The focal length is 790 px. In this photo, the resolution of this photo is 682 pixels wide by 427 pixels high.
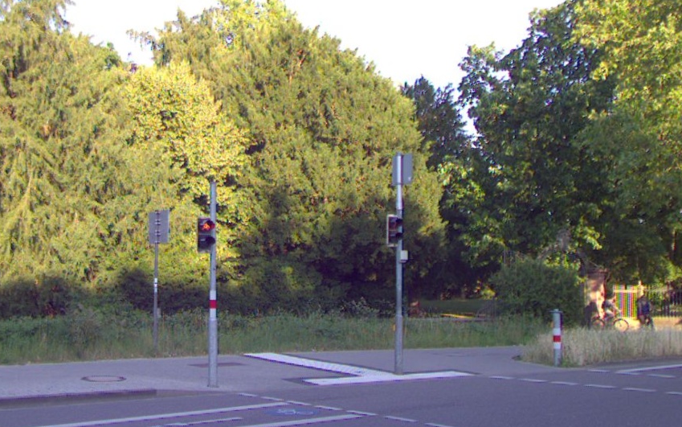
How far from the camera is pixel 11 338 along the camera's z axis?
53.4ft

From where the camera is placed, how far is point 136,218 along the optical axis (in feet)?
109

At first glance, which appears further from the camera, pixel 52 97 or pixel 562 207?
pixel 562 207

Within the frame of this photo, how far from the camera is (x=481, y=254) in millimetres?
52139

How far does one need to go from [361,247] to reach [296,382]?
2697 centimetres

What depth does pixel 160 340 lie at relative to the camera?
18.4 metres

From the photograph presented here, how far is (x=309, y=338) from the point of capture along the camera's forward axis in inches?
856

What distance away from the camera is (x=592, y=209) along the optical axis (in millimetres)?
52411

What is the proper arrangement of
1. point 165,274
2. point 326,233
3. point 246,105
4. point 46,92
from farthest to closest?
point 246,105
point 326,233
point 46,92
point 165,274

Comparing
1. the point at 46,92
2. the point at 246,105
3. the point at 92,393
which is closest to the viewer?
the point at 92,393

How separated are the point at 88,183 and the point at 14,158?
335 centimetres

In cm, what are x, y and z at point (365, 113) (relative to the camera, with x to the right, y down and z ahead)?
(112, -506, 4364)

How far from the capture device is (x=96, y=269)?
31.7 m

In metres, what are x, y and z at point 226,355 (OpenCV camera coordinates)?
(-2.60, 3.11, 17.94)

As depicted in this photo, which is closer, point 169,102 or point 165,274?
point 165,274

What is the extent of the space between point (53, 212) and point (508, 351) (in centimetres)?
2100

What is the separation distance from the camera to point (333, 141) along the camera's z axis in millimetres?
41065

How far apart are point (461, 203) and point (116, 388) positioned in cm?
4230

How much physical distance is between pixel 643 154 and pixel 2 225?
78.2 ft

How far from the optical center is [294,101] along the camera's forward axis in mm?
42903

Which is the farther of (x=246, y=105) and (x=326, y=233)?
(x=246, y=105)

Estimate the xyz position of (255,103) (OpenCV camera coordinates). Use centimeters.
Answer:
(-457, -562, 4234)

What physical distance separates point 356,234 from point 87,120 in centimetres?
1355
